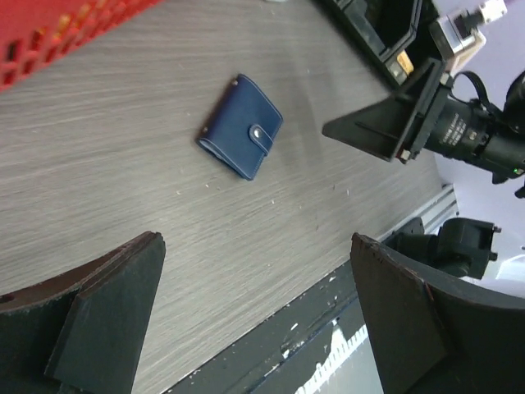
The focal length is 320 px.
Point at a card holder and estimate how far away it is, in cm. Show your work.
Pixel: (239, 133)
Edge pixels: (217, 110), (272, 144)
Size in the image = sqrt((272 - 217)**2 + (144 - 110)**2) = 65 px
Physical size ~ 7.7 cm
Depth = focal length * physical size / size in the image = 320 * 7.7 / 65 = 37.9 cm
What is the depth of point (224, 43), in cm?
38.2
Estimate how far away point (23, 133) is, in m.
0.249
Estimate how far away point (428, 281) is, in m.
0.085
